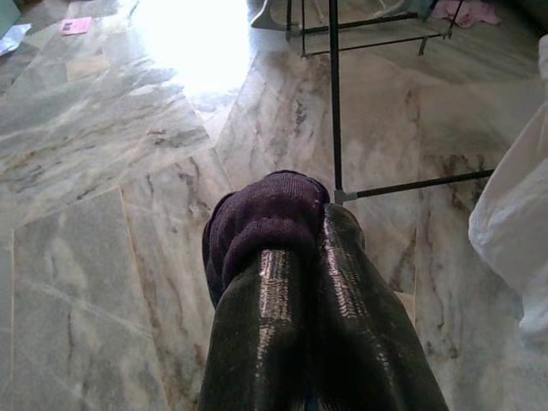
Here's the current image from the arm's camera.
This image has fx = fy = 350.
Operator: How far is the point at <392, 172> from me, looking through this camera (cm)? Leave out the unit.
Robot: 97.2
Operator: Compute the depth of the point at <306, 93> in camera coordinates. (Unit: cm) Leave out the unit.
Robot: 116.9
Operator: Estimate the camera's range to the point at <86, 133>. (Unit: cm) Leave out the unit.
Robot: 113.3
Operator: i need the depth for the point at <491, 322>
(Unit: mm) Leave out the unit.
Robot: 751
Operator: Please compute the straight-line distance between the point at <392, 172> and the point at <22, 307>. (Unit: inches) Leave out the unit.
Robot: 39.1
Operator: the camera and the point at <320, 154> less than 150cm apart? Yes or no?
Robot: Yes.
